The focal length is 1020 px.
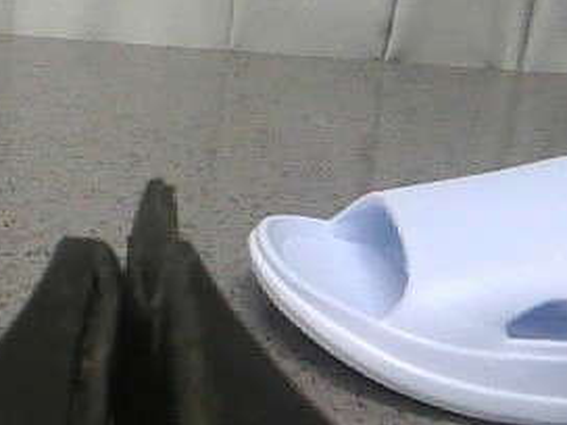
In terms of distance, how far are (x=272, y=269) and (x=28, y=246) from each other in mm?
108

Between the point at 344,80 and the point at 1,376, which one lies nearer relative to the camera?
the point at 1,376

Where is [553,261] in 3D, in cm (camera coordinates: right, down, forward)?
(8.3, 1.4, 34.2)

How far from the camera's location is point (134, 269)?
0.13m

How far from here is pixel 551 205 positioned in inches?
14.36

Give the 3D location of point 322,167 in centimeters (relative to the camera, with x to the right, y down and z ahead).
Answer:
(2.0, -2.3, 54.0)

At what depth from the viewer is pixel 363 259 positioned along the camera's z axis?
0.40 meters

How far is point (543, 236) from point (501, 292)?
0.03 meters

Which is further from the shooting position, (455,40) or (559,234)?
(455,40)

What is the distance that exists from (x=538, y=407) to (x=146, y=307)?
0.786 feet

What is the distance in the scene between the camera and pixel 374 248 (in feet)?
1.31

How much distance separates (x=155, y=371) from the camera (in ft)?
0.34

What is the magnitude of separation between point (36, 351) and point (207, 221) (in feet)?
1.19

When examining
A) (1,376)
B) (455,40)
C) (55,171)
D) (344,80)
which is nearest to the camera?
(1,376)

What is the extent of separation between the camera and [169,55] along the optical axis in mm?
726

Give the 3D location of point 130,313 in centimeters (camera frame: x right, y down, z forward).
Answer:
(-1.8, 1.2, 11.9)

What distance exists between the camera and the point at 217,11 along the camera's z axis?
74.2cm

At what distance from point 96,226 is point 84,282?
0.33 m

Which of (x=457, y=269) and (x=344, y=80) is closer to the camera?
(x=457, y=269)

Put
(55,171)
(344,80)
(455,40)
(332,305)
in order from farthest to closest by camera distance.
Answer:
(455,40), (344,80), (55,171), (332,305)

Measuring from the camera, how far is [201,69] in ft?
2.29

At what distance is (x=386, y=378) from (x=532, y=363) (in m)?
0.04

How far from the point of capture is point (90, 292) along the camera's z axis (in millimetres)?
108
